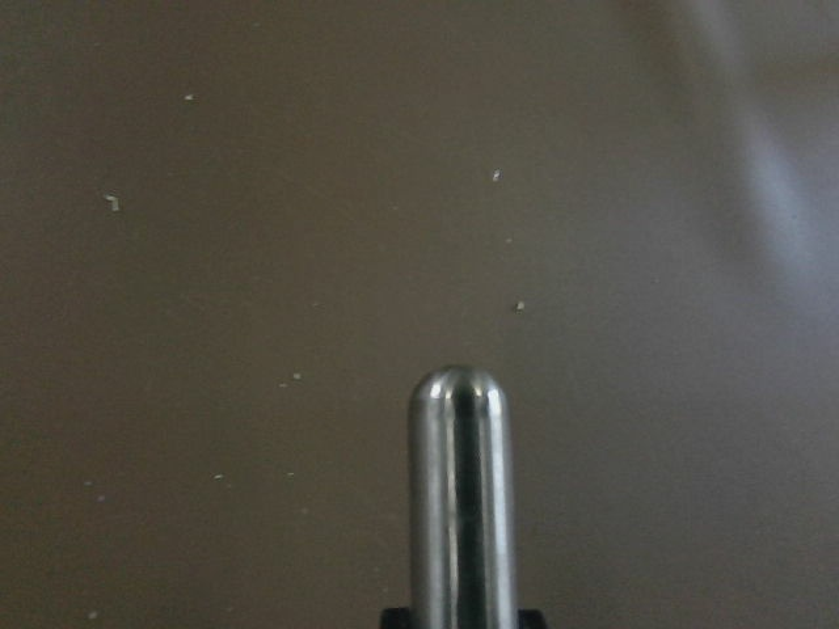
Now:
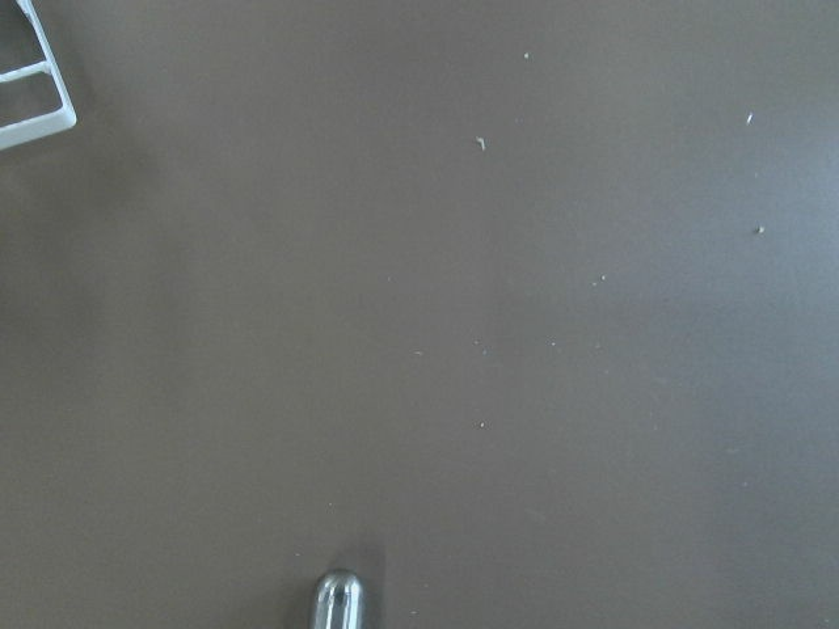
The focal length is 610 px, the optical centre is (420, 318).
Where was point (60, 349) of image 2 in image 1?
out of view
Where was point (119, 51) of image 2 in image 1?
out of view
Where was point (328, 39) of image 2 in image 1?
out of view
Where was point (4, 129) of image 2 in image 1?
out of view
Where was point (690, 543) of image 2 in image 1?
out of view
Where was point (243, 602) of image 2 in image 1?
out of view
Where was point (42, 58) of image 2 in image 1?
out of view
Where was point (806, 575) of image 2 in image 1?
out of view
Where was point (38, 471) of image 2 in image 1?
out of view
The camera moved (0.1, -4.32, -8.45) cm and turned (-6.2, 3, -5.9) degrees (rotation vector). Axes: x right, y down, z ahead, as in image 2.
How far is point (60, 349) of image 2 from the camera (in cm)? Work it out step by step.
In image 1: out of view, so can't triangulate
Depth ~ 28.6 cm
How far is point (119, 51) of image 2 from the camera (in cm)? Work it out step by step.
In image 1: out of view, so can't triangulate
Depth ~ 31.7 cm
